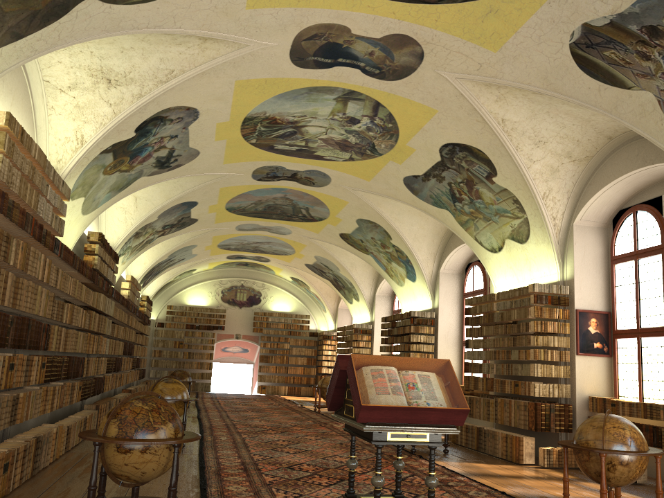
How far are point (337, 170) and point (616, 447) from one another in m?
11.8

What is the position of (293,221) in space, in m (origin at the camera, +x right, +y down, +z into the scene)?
(-1.52, -1.08, 24.65)

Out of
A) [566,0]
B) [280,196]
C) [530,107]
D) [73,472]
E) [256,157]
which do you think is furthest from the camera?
[280,196]

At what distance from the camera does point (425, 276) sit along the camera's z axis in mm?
21373

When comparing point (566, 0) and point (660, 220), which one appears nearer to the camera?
point (566, 0)

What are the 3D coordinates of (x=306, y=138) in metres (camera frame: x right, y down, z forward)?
(-0.65, -2.81, 15.71)

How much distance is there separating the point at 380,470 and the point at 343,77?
806cm

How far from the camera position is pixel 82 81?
10.9 meters

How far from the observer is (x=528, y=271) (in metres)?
15.2

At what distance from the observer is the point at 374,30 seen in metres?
10.5

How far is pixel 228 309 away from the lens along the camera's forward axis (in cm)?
3714

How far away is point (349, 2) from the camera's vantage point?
32.0 ft

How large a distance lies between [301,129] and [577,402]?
887cm

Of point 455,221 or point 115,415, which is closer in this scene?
point 115,415

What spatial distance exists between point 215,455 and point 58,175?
588 centimetres

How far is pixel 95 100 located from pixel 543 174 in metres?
9.18

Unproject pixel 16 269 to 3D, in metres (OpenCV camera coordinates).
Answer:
(-4.60, 0.30, 9.01)

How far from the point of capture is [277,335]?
123ft

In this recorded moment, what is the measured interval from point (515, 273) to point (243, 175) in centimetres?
844

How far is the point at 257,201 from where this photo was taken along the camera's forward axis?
2198cm

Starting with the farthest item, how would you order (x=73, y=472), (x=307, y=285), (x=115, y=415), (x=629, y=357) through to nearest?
1. (x=307, y=285)
2. (x=629, y=357)
3. (x=73, y=472)
4. (x=115, y=415)

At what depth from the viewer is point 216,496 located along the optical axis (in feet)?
26.9

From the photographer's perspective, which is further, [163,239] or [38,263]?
[163,239]
